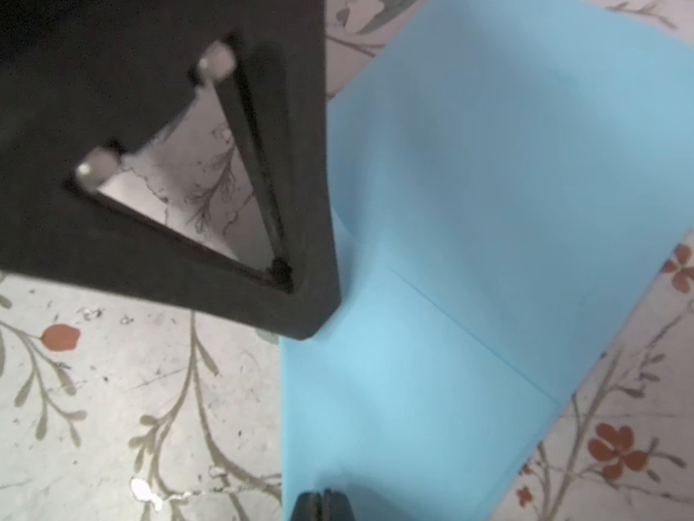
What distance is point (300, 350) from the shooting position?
0.352 ft

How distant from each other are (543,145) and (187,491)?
0.134 m

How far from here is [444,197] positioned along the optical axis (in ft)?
0.395

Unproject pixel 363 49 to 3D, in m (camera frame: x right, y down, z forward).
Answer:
(0.005, -0.065, 0.138)

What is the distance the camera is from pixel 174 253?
65 mm

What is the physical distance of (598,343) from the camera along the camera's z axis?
107 mm

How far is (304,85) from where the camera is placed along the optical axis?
6.9 centimetres

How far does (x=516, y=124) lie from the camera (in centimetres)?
12.8

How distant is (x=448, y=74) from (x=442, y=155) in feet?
0.091

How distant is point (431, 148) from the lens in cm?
12.5

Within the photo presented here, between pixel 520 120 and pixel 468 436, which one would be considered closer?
pixel 468 436

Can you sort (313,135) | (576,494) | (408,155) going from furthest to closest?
(408,155)
(576,494)
(313,135)

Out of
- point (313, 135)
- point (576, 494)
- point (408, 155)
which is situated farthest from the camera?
point (408, 155)

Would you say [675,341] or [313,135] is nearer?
[313,135]

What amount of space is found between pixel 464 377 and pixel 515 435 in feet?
0.056

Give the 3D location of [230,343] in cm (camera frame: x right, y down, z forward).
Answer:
(-3.2, 2.2, 10.8)

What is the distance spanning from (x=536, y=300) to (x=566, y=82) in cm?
6.7

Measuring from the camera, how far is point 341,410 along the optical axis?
10.2cm

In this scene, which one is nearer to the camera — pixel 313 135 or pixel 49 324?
pixel 313 135

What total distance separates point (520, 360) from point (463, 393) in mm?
17

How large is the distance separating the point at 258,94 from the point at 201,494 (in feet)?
0.290

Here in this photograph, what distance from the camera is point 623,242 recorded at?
11.5cm

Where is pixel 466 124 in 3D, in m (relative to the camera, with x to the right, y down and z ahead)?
(0.036, -0.038, 0.128)
